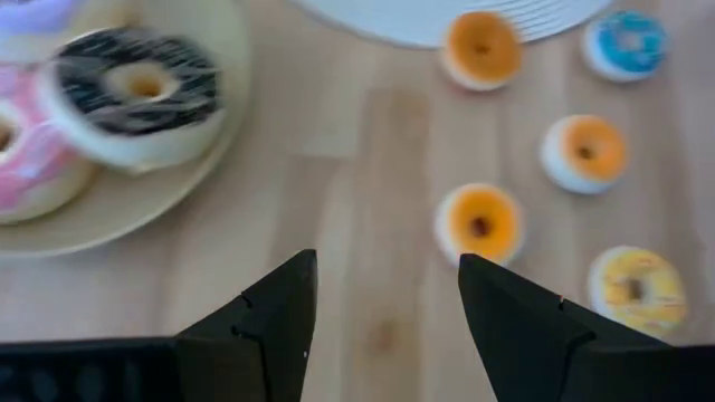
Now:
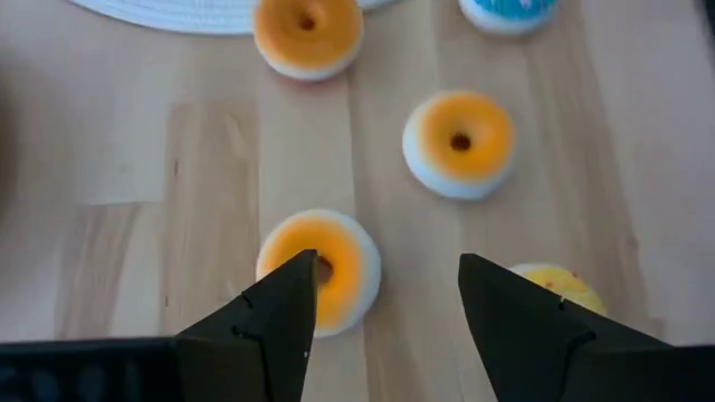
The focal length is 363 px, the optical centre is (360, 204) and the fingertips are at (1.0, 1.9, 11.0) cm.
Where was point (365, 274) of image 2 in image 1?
[520, 234]
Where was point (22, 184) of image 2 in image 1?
[254, 132]
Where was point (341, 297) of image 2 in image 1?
[503, 245]
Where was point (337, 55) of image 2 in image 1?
[500, 75]
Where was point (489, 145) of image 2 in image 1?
[609, 157]
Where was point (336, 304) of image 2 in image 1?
[500, 249]
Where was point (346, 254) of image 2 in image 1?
[506, 217]
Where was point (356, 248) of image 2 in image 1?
[514, 214]
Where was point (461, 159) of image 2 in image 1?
[587, 163]
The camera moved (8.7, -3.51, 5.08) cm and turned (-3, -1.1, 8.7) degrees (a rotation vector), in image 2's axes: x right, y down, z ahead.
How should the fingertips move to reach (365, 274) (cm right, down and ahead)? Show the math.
Match in image 1: (520, 234)
Lens distortion: small
Without the rotation = (520, 234) rotated by (3, 1.1, -8.7) degrees = (529, 190)
Parallax in x = 529 - 365 = 164 px
Pixels from centre = 529 - 360 = 169 px
Depth = (focal length * move right - pixels from centre * move ahead) / parallax = (363 * 8.7 - 169 * 5.08) / 164 = (3158.1 - 858.52) / 164 = 2299.58 / 164 = 14.0 cm
Right of the camera = (x - centre x) * depth / focal length = (365 - 360) * 14.0 / 363 = 0.2 cm
Down from the camera = (y - centre y) * depth / focal length = (274 - 204) * 14.0 / 363 = 2.7 cm
Offset = (right, down, depth) - fingertips = (0.2, 2.7, 14.0) - (1.0, 1.9, 11.0) = (-0.8, 0.8, 3.0) cm
If I closed now, would that point be between the fingertips? no
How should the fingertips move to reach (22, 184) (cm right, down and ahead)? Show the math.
Match in image 1: (254, 132)
Lens distortion: small
Without the rotation = (254, 132) rotated by (3, 1.1, -8.7) degrees = (249, 129)
Parallax in x = 249 - 22 = 227 px
Pixels from centre = 249 - 360 = -111 px
Depth = (focal length * move right - pixels from centre * move ahead) / parallax = (363 * 8.7 - (-111) * 5.08) / 227 = (3158.1 - (-563.88)) / 227 = 3721.98 / 227 = 16.4 cm
Right of the camera ≈ -15.5 cm
Down from the camera ≈ -0.9 cm
Offset = (right, down, depth) - fingertips = (-15.5, -0.9, 16.4) - (1.0, 1.9, 11.0) = (-16.5, -2.8, 5.4) cm
If I closed now, would that point be between the fingertips? no
